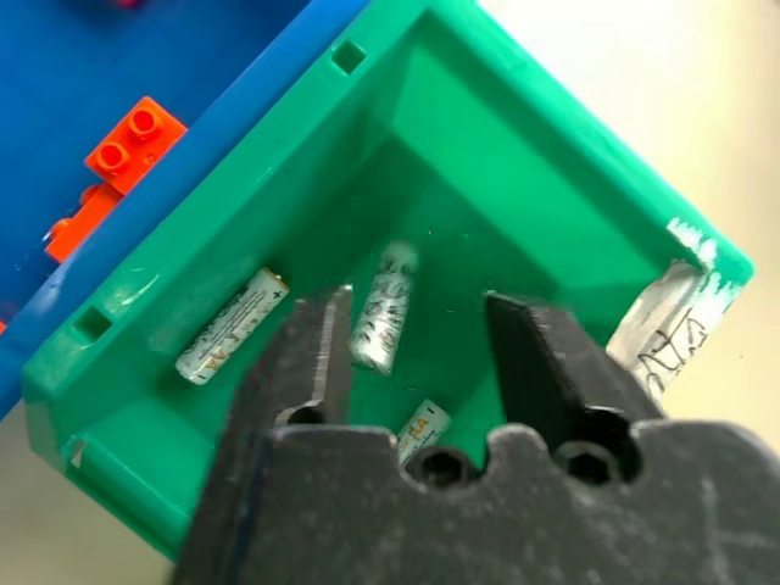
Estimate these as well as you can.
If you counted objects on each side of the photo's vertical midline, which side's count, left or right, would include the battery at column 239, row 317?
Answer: Left
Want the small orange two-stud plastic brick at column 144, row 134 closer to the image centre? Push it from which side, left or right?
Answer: Left
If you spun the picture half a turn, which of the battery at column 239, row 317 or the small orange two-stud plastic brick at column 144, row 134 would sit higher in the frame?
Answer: The battery
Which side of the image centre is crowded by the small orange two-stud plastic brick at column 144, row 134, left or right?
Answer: Left
